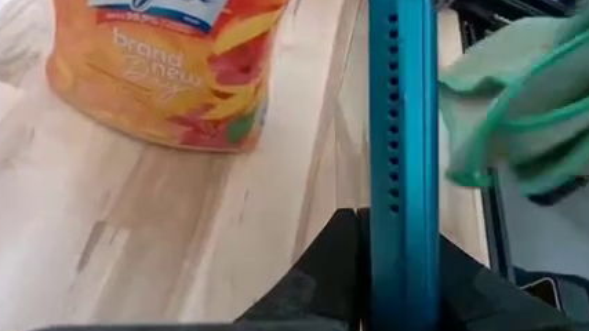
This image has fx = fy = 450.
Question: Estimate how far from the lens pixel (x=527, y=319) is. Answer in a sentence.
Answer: Pixel (x=527, y=319) has a depth from the camera of 54 millimeters.

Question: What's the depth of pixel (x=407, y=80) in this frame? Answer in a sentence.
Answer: From the lens, pixel (x=407, y=80) is about 66 millimeters away.

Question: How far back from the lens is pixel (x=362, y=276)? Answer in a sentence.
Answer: Judging by eye, pixel (x=362, y=276) is 73 millimeters from the camera.

